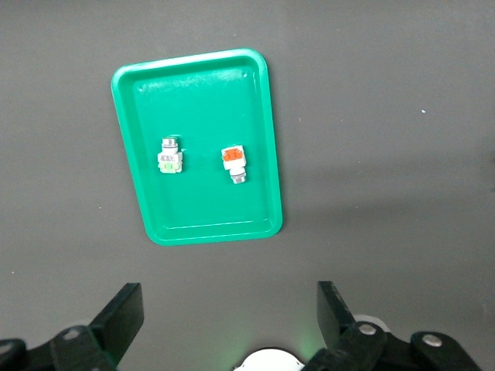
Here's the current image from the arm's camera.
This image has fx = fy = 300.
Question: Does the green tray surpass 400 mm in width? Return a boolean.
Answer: false

